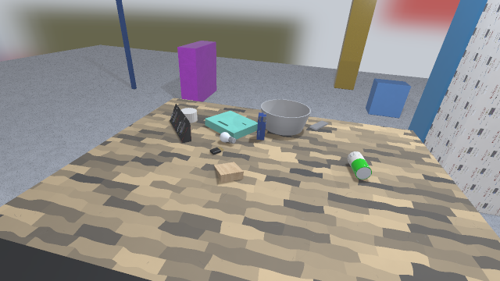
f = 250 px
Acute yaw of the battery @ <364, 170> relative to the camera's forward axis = 2°
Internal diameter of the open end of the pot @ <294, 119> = 5.3 inches
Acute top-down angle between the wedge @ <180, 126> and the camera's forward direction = 30°
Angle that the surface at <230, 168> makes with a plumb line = 74°
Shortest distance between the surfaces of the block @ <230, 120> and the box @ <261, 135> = 0.7 inches
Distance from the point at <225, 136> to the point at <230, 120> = 3.8 inches
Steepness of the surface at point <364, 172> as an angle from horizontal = 90°
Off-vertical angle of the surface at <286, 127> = 15°
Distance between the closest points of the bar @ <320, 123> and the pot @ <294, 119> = 0.8 inches
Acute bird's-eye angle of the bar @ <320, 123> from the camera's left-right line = 43°
